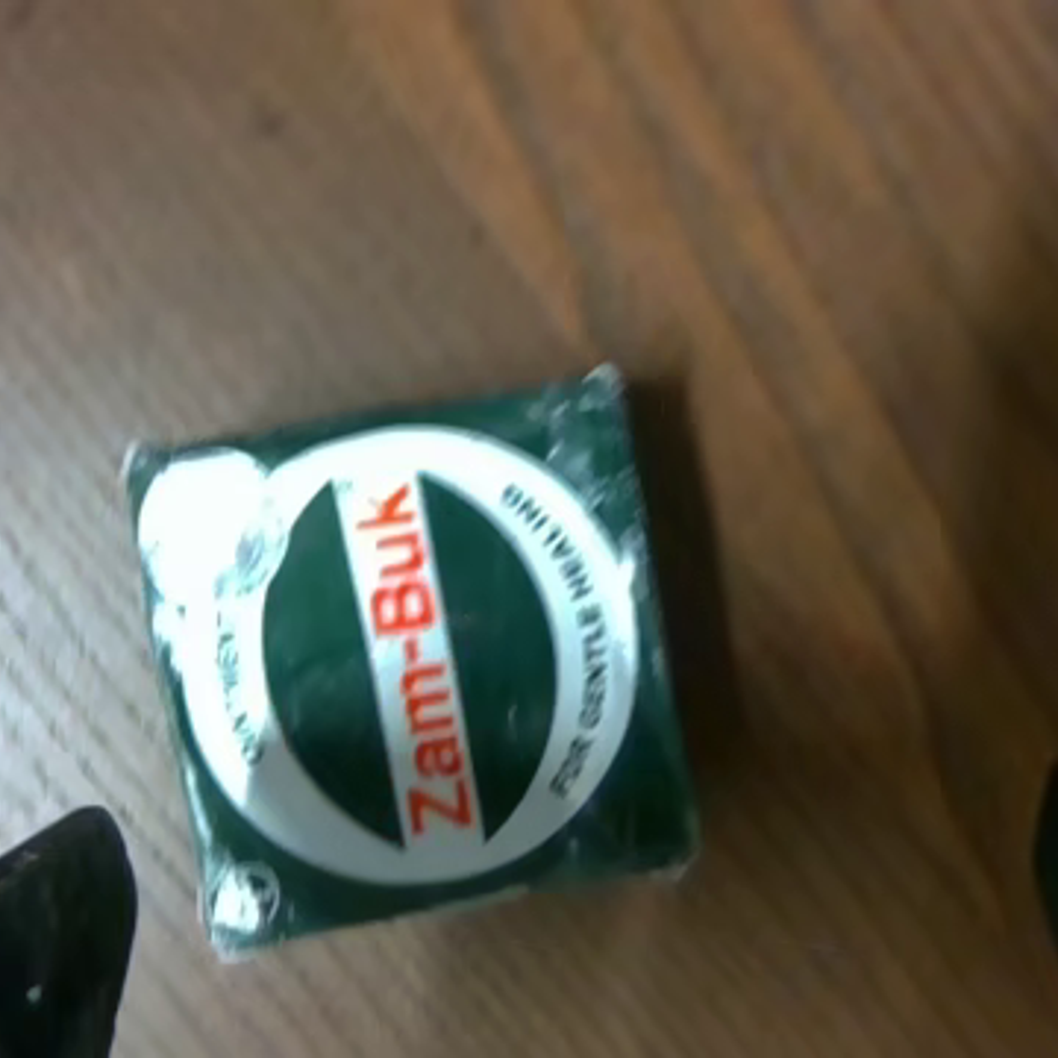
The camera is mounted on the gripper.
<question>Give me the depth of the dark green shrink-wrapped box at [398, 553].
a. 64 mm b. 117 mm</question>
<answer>b</answer>
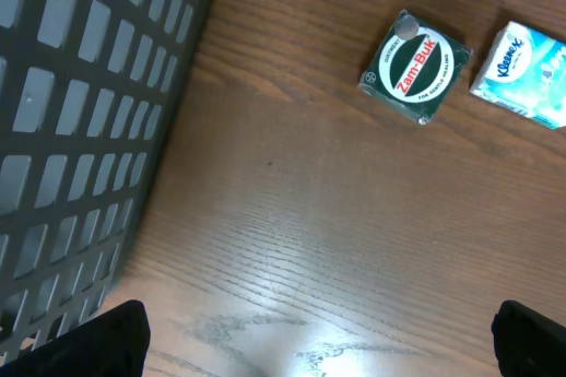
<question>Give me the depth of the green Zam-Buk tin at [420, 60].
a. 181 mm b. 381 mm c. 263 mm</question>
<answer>c</answer>
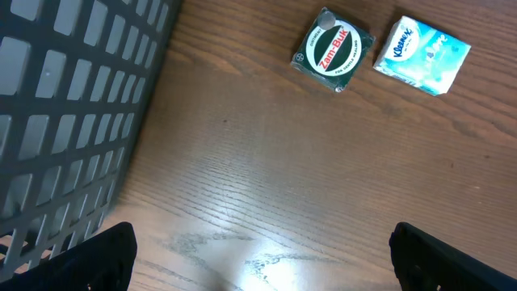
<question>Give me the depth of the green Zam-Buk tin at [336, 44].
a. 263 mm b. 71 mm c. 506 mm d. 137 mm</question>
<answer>a</answer>
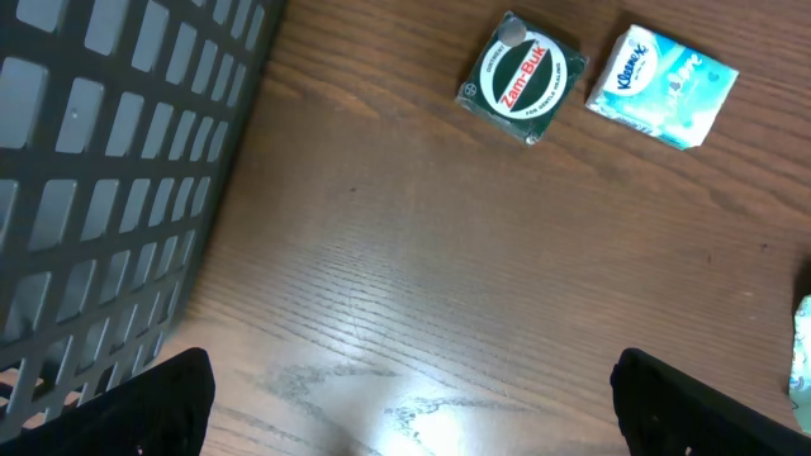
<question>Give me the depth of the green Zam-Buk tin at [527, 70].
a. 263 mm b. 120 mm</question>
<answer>a</answer>
